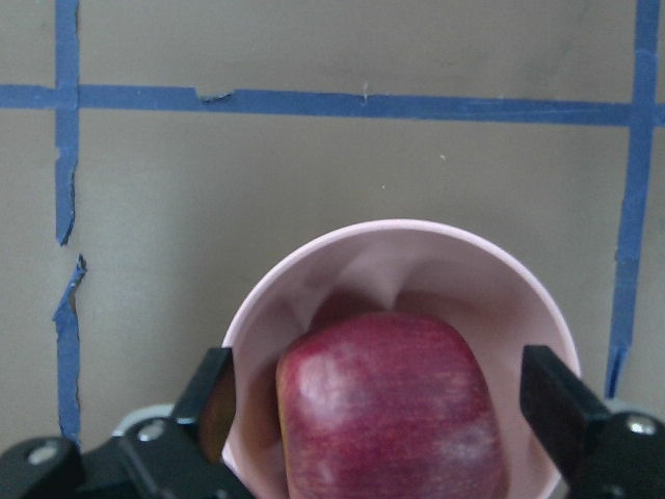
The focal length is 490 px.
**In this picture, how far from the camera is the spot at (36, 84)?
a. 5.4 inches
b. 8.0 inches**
b

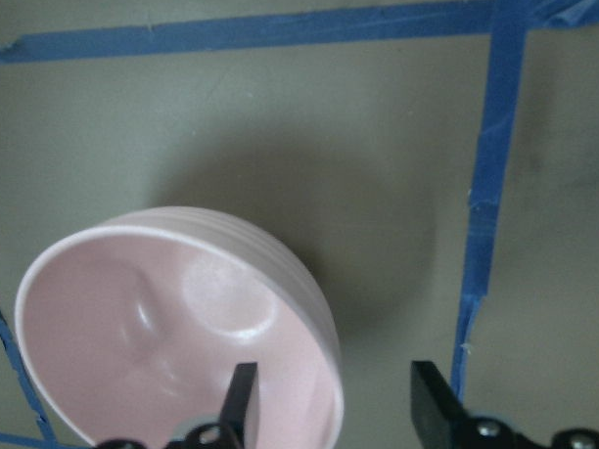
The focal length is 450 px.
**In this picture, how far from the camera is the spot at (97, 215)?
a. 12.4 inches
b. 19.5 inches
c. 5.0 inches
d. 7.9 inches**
d

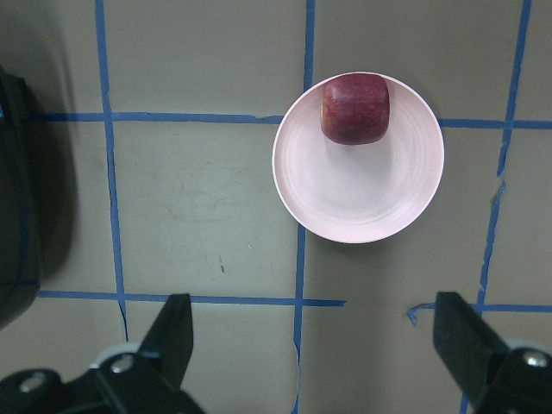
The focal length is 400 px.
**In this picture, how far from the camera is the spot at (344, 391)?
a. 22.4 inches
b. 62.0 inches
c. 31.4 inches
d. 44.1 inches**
a

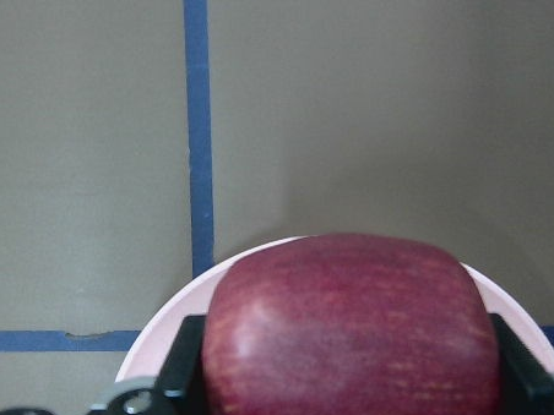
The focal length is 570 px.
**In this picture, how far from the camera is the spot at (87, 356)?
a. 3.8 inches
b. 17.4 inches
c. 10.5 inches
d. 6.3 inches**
c

